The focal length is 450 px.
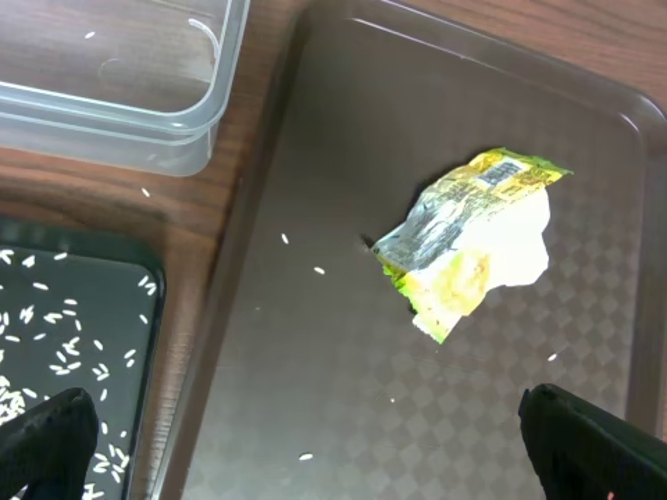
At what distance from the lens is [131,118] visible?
173 mm

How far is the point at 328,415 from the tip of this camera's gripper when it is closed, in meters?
0.183

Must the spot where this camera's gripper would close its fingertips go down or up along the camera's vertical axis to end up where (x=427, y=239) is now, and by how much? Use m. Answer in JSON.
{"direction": "up", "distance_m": 0.040}

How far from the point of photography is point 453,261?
0.837ft

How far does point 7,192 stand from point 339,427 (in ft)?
0.774

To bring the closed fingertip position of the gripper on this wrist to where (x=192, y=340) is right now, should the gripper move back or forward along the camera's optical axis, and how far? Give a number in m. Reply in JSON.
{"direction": "forward", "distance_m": 0.164}

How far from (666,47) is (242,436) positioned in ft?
1.438

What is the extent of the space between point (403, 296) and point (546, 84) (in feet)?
0.647

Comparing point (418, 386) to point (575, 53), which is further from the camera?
point (575, 53)

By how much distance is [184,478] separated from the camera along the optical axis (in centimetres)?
24.2

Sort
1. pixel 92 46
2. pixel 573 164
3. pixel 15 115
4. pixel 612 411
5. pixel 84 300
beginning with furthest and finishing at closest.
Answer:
pixel 573 164 > pixel 612 411 > pixel 92 46 > pixel 84 300 > pixel 15 115

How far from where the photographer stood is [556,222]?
12.72 inches

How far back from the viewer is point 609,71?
361 millimetres

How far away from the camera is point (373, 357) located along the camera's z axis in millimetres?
278

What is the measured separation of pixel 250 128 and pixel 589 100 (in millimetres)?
255

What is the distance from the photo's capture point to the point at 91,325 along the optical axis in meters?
0.245

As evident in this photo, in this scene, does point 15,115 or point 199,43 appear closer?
point 15,115

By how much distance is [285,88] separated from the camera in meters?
0.293

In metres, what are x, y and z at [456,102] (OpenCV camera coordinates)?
(0.086, -0.104, 0.320)

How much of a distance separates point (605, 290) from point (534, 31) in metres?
0.201

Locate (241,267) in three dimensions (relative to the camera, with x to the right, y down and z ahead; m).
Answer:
(-0.056, 0.010, 0.268)

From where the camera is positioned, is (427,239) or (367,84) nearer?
(427,239)

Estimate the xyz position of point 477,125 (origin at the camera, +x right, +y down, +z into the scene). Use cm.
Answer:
(10.0, -8.7, 32.1)

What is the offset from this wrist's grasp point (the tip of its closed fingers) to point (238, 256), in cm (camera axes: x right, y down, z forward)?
(-5.2, -3.0, 17.4)

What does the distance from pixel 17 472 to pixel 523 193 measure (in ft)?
0.863

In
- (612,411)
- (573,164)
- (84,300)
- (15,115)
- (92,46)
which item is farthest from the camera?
(573,164)

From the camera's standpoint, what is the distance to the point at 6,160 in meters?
0.250
